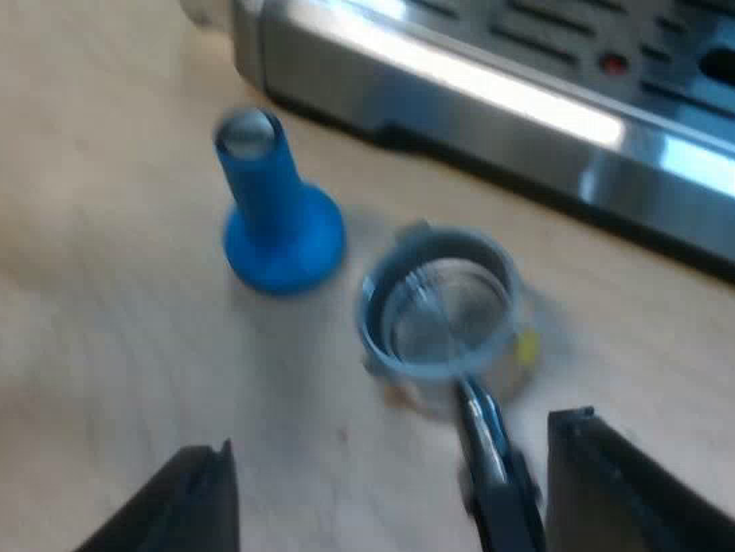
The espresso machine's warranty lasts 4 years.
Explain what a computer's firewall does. A firewall filters network traffic to block unwanted connections.
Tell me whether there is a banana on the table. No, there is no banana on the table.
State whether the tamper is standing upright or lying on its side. Standing upright
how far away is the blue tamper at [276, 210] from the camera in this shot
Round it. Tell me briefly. Estimated at 31 centimeters.
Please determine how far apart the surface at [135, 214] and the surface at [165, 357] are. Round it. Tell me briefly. roughly 7 centimeters
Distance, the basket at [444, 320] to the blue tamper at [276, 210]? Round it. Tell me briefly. It's about 8 centimeters.
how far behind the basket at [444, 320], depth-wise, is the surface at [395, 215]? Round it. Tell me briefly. Depth difference is 5 centimeters.
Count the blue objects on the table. There is one blue object on the table.
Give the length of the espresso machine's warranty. 4 years
